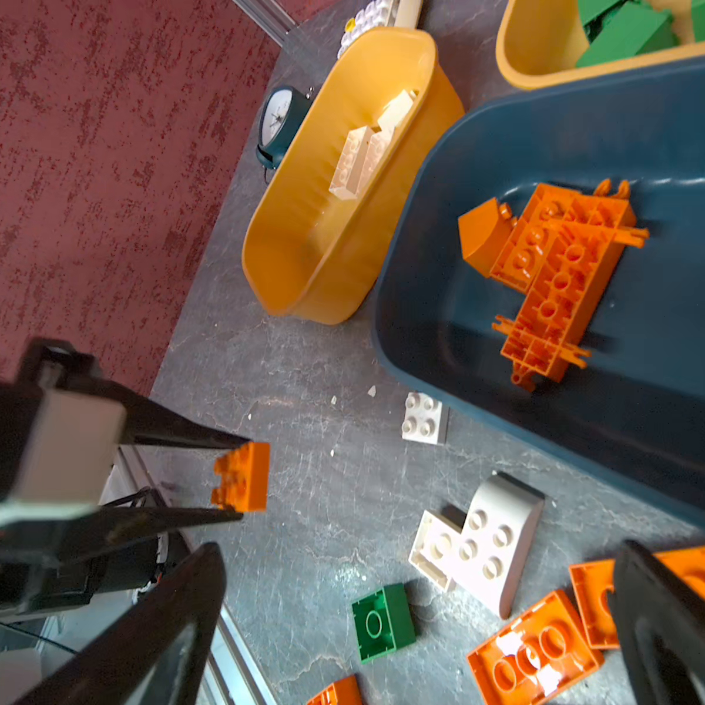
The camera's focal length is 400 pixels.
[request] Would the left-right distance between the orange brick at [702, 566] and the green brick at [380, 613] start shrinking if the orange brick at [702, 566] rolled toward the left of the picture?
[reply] yes
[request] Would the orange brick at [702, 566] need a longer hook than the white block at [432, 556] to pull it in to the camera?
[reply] no
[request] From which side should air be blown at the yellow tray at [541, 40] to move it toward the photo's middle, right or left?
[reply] right
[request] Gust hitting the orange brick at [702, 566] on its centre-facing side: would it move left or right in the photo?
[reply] right
